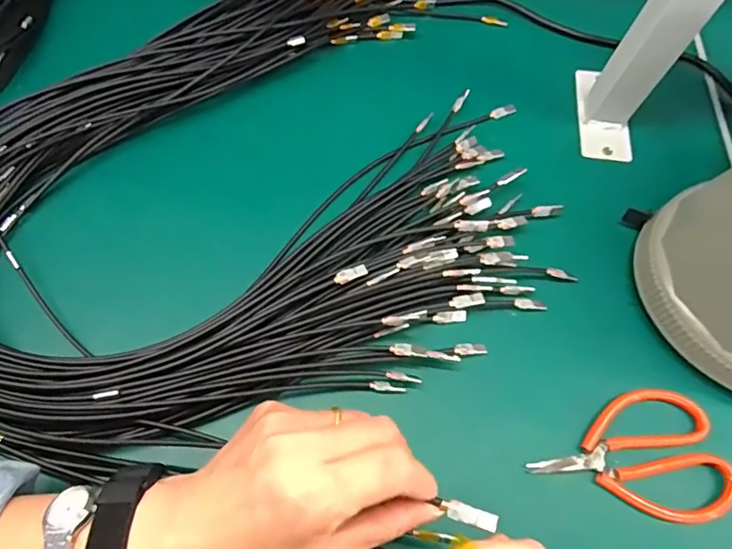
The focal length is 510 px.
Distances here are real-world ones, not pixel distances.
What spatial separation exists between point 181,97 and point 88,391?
271 millimetres

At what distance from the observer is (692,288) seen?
15.56 inches

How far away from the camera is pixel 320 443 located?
20.5cm

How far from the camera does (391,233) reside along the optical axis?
0.395 m

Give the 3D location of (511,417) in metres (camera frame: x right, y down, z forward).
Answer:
(0.092, 0.095, 0.356)

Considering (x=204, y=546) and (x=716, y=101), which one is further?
(x=716, y=101)

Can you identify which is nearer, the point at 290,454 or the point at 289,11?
the point at 290,454

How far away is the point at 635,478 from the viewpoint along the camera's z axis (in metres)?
0.341

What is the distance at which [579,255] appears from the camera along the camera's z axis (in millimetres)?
414

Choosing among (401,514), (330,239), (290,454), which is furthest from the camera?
(330,239)

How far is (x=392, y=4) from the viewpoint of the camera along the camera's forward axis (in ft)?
1.715

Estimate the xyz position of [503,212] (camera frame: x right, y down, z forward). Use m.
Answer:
(0.103, -0.048, 0.425)

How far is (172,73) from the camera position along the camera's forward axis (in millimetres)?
423

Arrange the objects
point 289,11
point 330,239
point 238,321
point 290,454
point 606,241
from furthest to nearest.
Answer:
point 289,11, point 606,241, point 330,239, point 238,321, point 290,454

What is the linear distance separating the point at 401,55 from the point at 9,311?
431 millimetres

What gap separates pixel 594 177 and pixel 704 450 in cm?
21.3

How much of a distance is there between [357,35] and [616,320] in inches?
13.45

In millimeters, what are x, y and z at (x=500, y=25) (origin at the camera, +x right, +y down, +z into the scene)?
(125, -243, 528)

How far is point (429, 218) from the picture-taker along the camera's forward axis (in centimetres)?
40.4

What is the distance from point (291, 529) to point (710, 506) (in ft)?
0.913

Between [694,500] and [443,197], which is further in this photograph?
[443,197]

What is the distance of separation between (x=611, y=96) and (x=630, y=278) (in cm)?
15.0

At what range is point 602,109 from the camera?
45.7 centimetres
